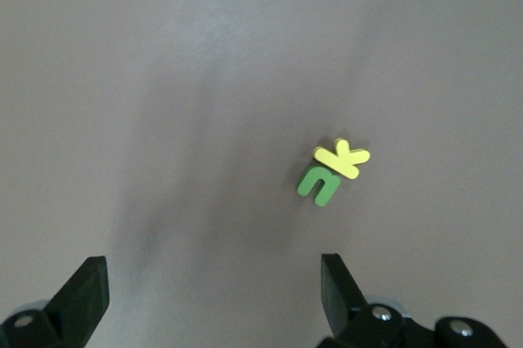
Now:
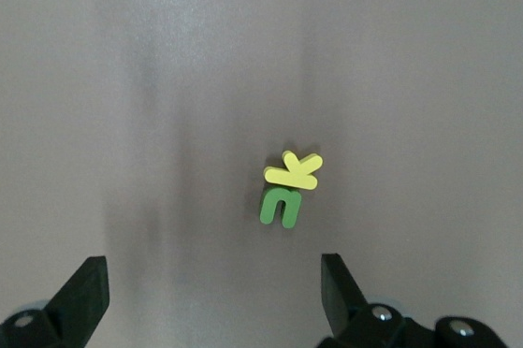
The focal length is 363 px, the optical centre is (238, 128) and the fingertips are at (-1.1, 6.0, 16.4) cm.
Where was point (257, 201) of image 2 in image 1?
[299, 173]
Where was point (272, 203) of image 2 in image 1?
[313, 179]
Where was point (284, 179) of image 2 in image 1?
[330, 161]
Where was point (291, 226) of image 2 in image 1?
[322, 205]
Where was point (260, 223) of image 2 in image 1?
[296, 193]
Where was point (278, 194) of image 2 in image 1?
[320, 172]
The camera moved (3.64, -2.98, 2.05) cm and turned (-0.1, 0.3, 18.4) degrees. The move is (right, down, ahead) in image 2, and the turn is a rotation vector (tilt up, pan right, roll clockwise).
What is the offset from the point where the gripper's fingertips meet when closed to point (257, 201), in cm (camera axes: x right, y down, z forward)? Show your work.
Match in image 1: (299, 173)
Lens distortion: small
Corrected for the turn = (299, 173) rotated by (0.1, -0.3, -18.4) degrees = (308, 151)
Parallax in x = 308 - 257 = 51 px
Pixels from centre = 308 - 238 = 70 px
Depth = (focal length * move right - pixels from centre * move ahead) / parallax = (363 * 3.64 - 70 * 2.05) / 51 = (1321.32 - 143.5) / 51 = 1177.82 / 51 = 23.1 cm
Right of the camera = (x - centre x) * depth / focal length = (257 - 238) * 23.1 / 363 = 1.2 cm
Down from the camera = (y - centre y) * depth / focal length = (201 - 128) * 23.1 / 363 = 4.6 cm
From the fingertips = (right, down, depth) - fingertips = (1.2, 4.6, 23.1) - (-1.1, 6.0, 16.4) = (2.3, -1.4, 6.7) cm
Between the fingers? no
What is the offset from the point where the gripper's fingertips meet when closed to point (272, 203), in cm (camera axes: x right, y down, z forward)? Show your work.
Match in image 1: (313, 179)
Lens distortion: small
Corrected for the turn = (313, 179) rotated by (0.1, -0.3, -18.4) degrees = (323, 152)
Parallax in x = 323 - 272 = 51 px
Pixels from centre = 323 - 238 = 85 px
Depth = (focal length * move right - pixels from centre * move ahead) / parallax = (363 * 3.64 - 85 * 2.05) / 51 = (1321.32 - 174.25) / 51 = 1147.07 / 51 = 22.5 cm
Right of the camera = (x - centre x) * depth / focal length = (272 - 238) * 22.5 / 363 = 2.1 cm
Down from the camera = (y - centre y) * depth / focal length = (203 - 128) * 22.5 / 363 = 4.6 cm
From the fingertips = (right, down, depth) - fingertips = (2.1, 4.6, 22.5) - (-1.1, 6.0, 16.4) = (3.2, -1.4, 6.1) cm
Between the fingers? no
